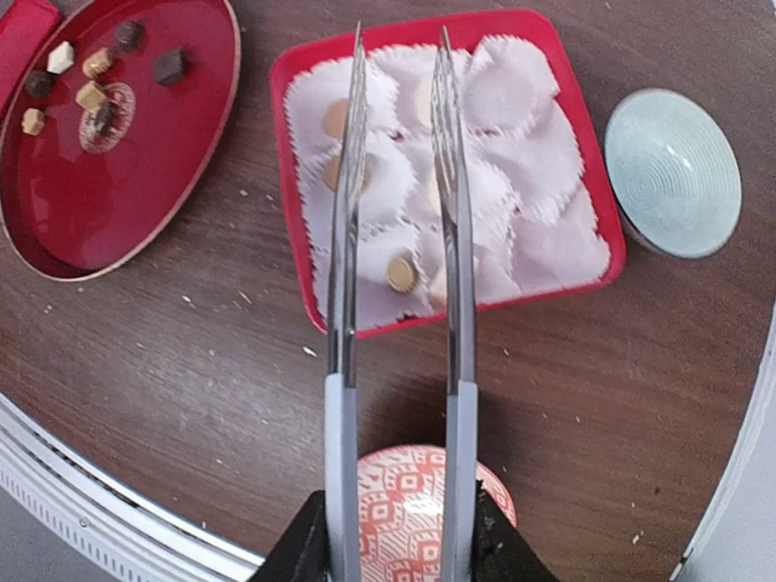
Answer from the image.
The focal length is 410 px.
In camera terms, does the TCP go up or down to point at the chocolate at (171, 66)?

It's up.

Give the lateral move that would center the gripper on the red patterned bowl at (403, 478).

About 0.004 m to the right.

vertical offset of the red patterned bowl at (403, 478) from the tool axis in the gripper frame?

For the arm to point straight at the red patterned bowl at (403, 478), its up/down shift in the gripper's own frame is 0.136 m down.

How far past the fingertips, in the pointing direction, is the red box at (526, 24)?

Looks like 0.213 m.

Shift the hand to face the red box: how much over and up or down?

Adjust 0.085 m to the right and 0.157 m up.

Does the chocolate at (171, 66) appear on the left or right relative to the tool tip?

Left, as far as I can tell.

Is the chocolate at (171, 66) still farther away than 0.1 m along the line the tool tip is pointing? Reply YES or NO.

YES

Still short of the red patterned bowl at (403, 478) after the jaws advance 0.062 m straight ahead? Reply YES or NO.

YES

